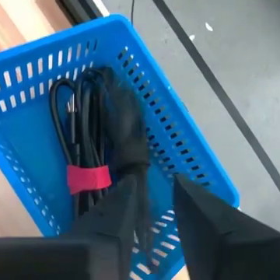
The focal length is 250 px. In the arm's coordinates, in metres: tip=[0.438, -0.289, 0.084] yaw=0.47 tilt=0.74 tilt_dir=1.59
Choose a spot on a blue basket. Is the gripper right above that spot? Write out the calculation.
Blue basket: pixel (2, 78)
Going straight down, the gripper lands at: (100, 198)
Gap right in the picture ≈ -0.073 m
Gap up in the picture ≈ 0.062 m
Picture right, in the arm's axes = (cos(yaw), sin(yaw)) = (cos(0.47), sin(0.47)) = (0.892, 0.453)
Picture up, in the arm's axes = (-sin(yaw), cos(yaw)) = (-0.453, 0.892)
Move = gap right * picture right + gap up * picture up = -0.073 * (0.892, 0.453) + 0.062 * (-0.453, 0.892) = (-0.093, 0.022) m
Target = tip + move = (0.438, -0.289) + (-0.093, 0.022) = (0.345, -0.267) m
Length of the move = sqrt((-0.093)^2 + 0.022^2) = 0.096 m
Lined up (within 0.02 m)? 0.096 >= 0.02, so no
